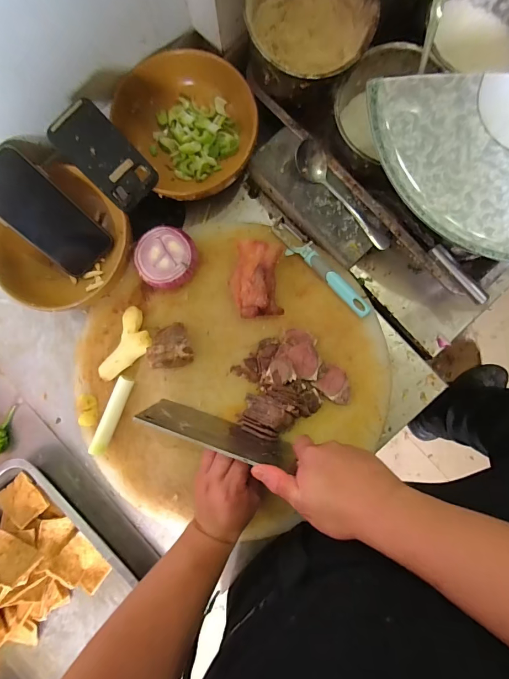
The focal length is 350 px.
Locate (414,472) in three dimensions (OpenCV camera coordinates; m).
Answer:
(0.584, 0.485, 1.283)

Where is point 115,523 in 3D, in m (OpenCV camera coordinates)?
(-0.198, 0.262, 0.502)

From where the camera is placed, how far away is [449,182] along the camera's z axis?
1.356 feet

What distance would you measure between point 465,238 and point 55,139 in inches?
19.15

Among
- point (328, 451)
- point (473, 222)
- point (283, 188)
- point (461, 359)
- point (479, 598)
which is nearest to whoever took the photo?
point (479, 598)

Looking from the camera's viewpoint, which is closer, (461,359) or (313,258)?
(313,258)

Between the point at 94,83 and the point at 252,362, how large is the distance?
1.320ft

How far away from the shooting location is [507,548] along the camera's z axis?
0.238 meters

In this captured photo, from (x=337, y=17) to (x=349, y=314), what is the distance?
37.9cm

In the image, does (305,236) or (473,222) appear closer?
(473,222)

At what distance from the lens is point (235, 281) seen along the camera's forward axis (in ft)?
1.501

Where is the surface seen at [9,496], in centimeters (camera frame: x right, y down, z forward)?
(-33.2, 21.2, 47.8)

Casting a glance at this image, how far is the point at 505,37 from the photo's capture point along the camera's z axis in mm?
478

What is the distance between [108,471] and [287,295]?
0.342 m

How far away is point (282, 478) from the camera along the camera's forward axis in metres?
0.354

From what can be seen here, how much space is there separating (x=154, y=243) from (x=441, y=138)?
1.216 ft

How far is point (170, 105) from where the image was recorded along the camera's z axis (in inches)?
19.77

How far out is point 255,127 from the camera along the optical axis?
1.491 ft

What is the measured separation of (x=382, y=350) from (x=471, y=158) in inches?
9.94

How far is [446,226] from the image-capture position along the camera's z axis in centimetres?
40.7

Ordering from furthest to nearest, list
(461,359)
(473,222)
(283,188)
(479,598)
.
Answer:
(461,359), (283,188), (473,222), (479,598)

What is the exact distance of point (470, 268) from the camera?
49.9cm
